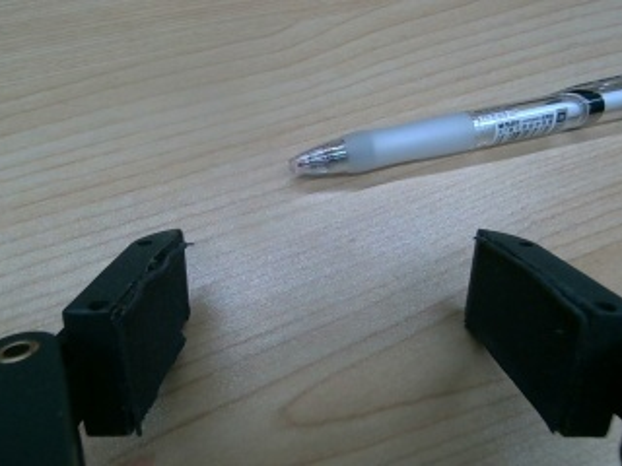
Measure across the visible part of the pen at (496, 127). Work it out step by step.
Actual size ≈ 1.1 cm
Edges: (493, 108), (500, 144)
Apparent size = sqrt((500 - 493)^2 + (144 - 108)^2) = 37 px
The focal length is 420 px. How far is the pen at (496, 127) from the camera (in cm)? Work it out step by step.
Distance from the camera = focal length * actual size / apparent size = 420 * 1.1 / 37 = 12.5 cm
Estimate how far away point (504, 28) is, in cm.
16.3
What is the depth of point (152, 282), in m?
0.074
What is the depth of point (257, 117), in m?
0.140
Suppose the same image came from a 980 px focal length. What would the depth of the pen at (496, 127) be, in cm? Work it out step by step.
Distance from the camera = focal length * actual size / apparent size = 980 * 1.1 / 37 = 29.1 cm
